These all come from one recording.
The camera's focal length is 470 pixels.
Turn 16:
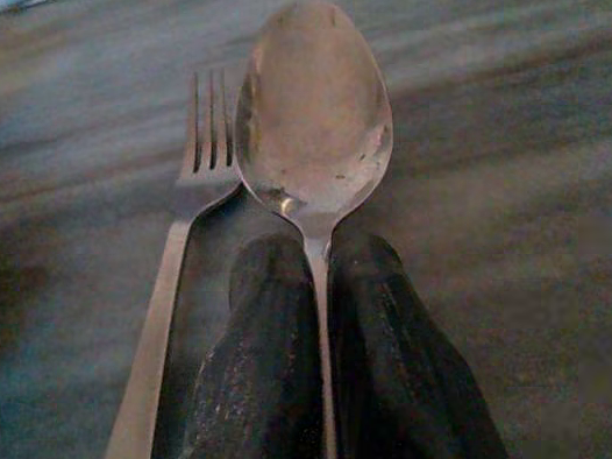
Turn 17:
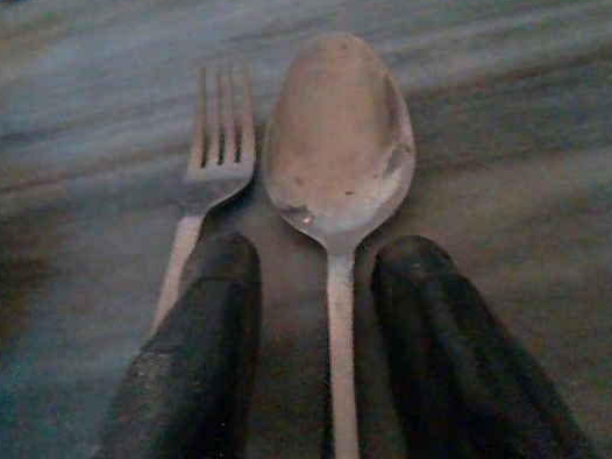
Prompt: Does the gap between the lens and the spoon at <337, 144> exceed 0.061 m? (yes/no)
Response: Yes

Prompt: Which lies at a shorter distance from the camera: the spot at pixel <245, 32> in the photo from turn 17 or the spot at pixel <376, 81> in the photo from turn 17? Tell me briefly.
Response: The nearer one is the spot at pixel <376, 81> in the photo from turn 17.

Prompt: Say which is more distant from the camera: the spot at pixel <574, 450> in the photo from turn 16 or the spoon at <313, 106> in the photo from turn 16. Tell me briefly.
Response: The spoon at <313, 106> in the photo from turn 16 lies farther out.

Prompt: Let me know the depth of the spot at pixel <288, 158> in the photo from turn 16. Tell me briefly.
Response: About 0.121 m from the camera.

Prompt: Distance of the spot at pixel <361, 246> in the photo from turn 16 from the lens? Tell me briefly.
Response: Approximately 0.096 m.

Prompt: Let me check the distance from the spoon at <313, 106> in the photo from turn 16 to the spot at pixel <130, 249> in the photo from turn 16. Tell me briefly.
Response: Estimated: 0.065 m.

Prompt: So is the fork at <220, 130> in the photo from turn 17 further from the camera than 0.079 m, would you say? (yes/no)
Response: Yes

